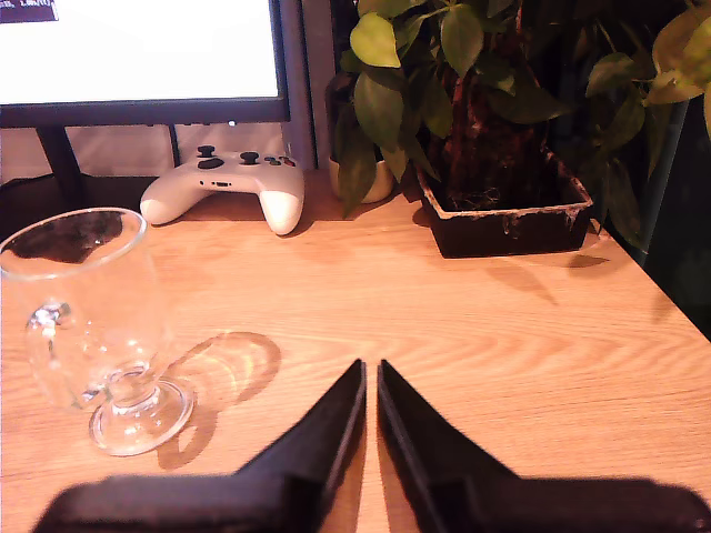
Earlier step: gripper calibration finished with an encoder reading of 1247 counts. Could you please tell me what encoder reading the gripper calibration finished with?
1247 counts
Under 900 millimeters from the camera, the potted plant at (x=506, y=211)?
Yes.
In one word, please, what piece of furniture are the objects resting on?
Table
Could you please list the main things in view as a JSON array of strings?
["clear glass mug", "white game controller", "monitor", "leafy plant in a black pot", "wooden table", "black gripper fingers"]
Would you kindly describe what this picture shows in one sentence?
A black gripper reaches over a wooden table with a clear glass mug on the left, a white game controller in front of a monitor, and a leafy plant in a black pot at the back.
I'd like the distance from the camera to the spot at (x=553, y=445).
Around 260 millimeters.
